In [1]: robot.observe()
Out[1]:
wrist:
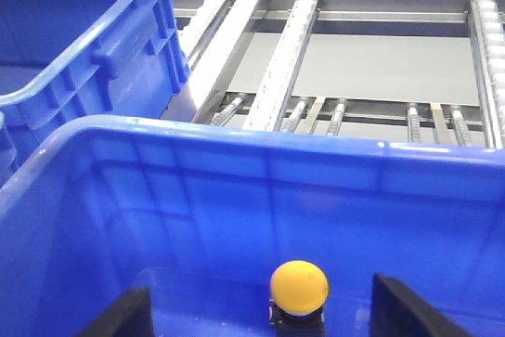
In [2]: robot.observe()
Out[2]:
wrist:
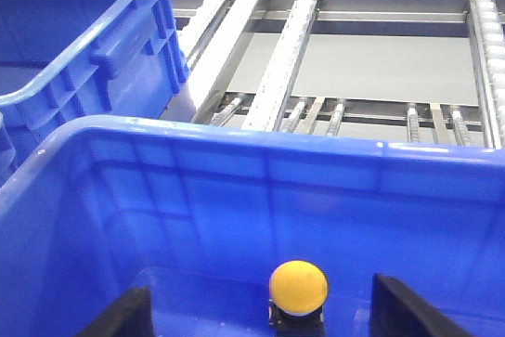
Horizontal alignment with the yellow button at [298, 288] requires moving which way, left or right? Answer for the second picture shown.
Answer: The answer is right.
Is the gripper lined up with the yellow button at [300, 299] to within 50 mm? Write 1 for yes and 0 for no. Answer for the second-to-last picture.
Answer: 0
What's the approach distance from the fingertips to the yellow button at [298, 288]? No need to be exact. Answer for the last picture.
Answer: About 151 mm.
